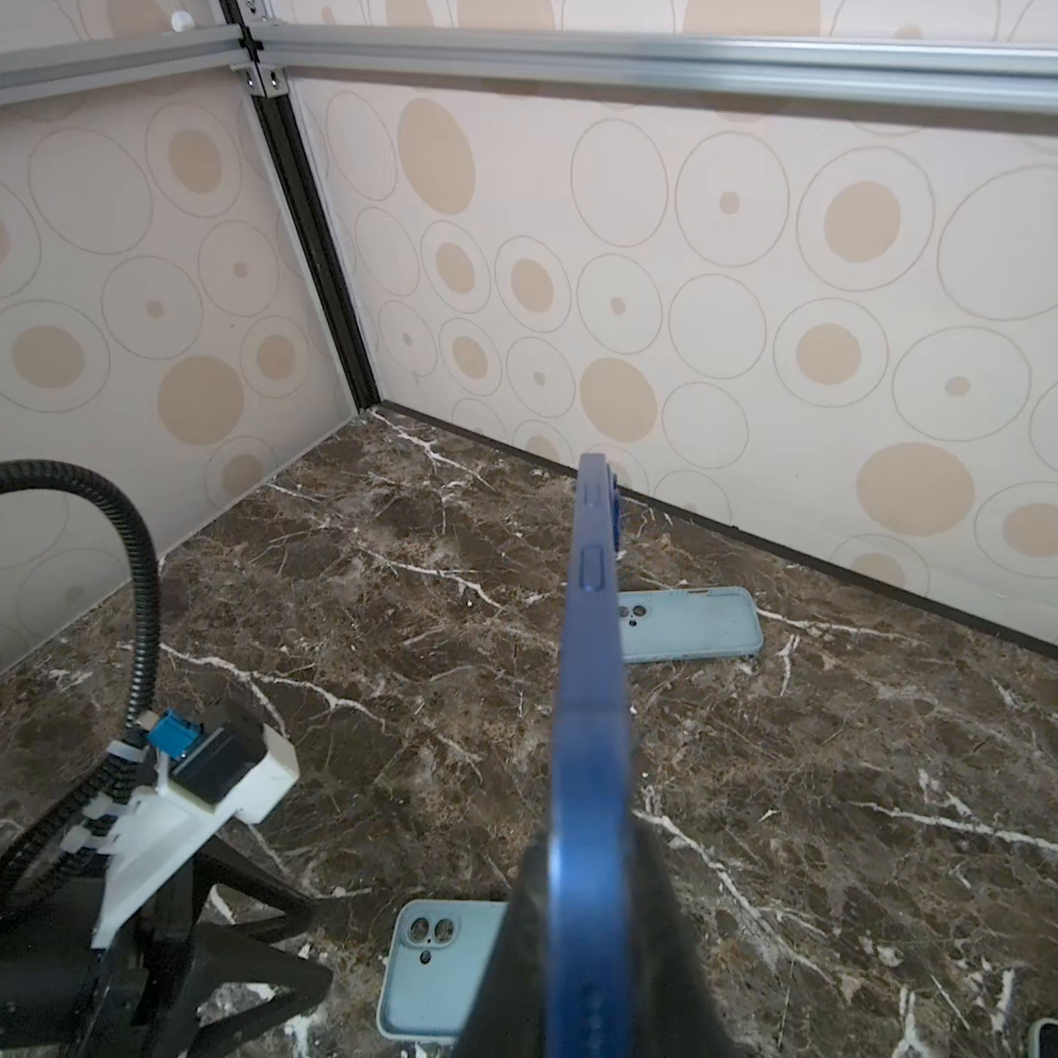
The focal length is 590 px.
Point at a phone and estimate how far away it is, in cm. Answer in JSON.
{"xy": [691, 622], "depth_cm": 59.9}
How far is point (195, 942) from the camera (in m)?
0.25
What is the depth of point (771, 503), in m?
0.69
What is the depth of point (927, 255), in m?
0.47
